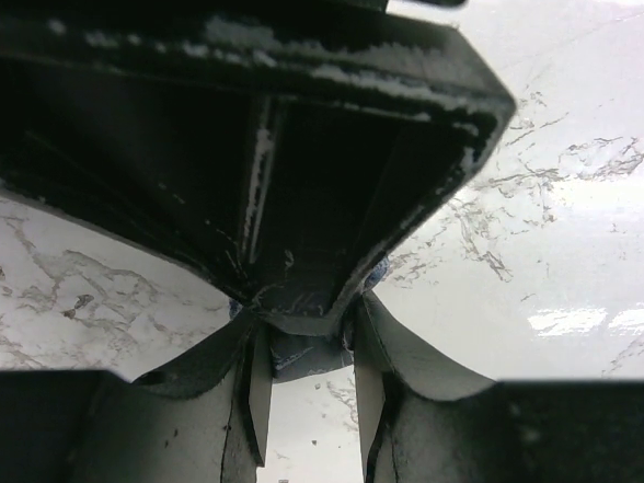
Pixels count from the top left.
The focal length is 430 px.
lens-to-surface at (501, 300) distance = 183 millimetres
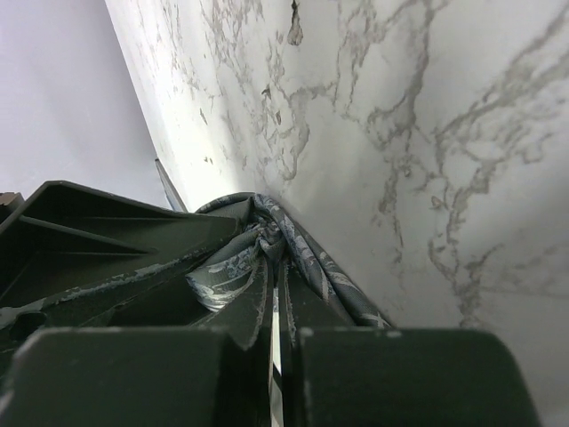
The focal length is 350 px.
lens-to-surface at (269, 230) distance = 141 millimetres
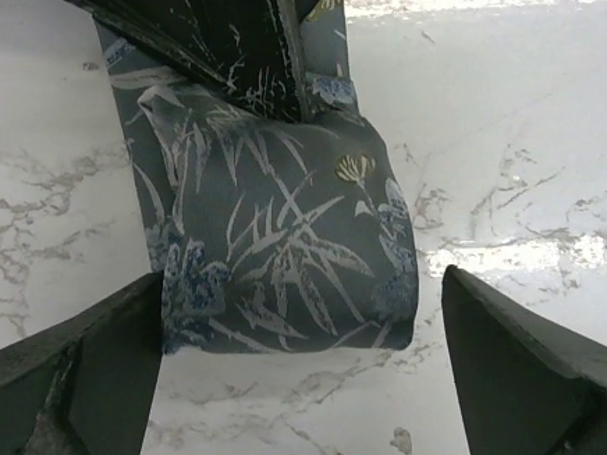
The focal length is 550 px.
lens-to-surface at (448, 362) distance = 194 millimetres
